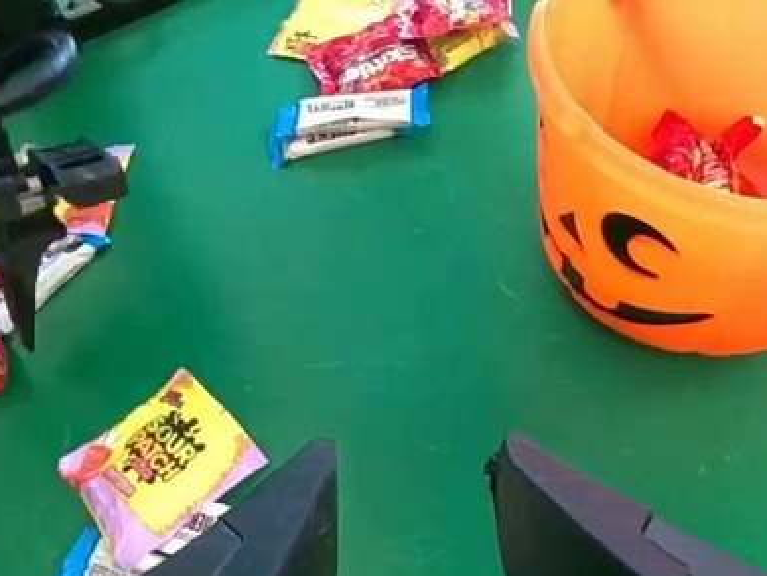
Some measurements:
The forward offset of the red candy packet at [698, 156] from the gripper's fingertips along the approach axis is 9.8 inches.
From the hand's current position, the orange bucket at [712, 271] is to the right.
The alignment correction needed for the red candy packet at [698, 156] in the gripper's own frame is 6.5 inches to the right and 1.4 inches up.
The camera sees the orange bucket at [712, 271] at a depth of 8.9 inches.
